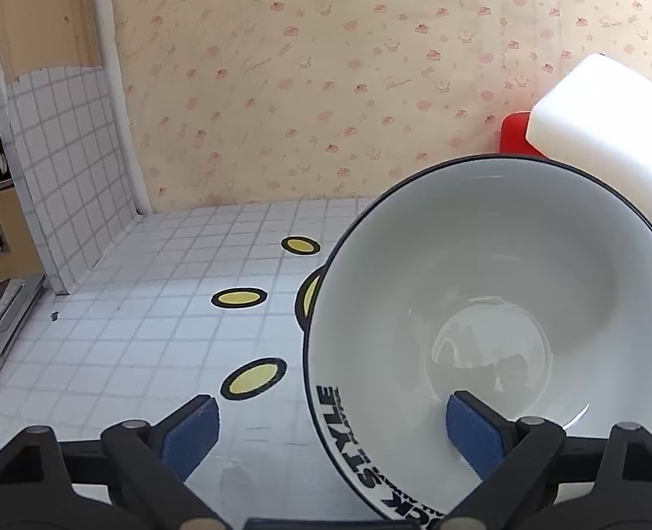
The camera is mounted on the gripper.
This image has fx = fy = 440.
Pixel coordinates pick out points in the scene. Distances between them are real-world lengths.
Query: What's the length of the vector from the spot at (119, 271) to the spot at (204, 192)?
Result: 12.0 cm
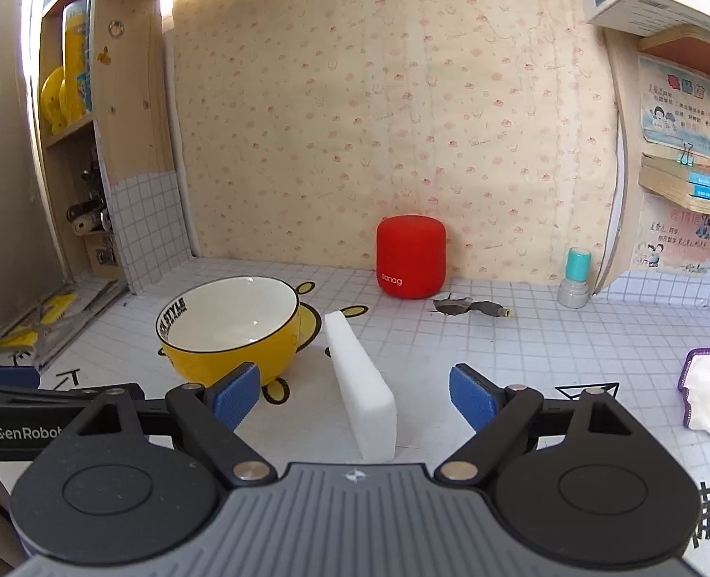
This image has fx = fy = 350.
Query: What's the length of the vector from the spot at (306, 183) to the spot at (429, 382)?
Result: 29.2 cm
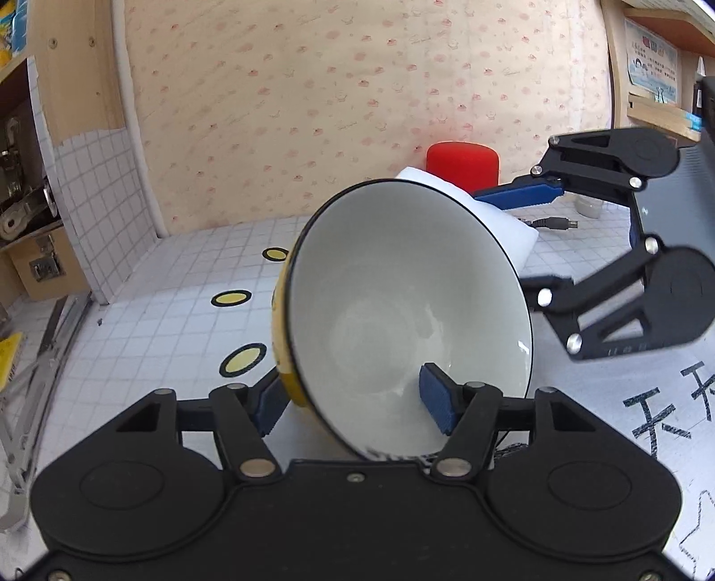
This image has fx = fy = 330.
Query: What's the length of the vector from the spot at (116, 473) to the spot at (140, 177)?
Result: 37.5 cm
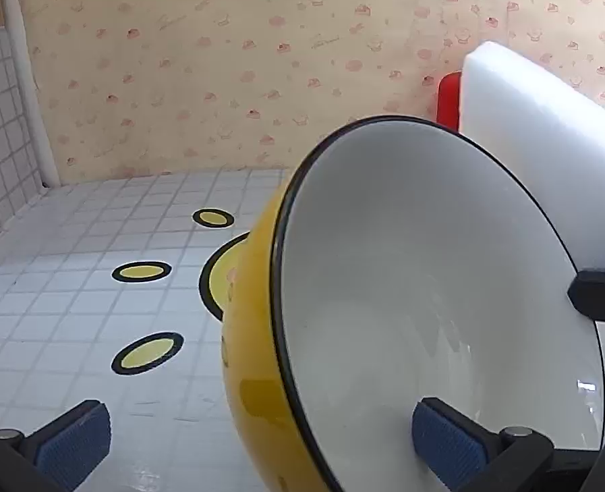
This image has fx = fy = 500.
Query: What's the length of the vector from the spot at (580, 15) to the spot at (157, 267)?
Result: 36.2 cm
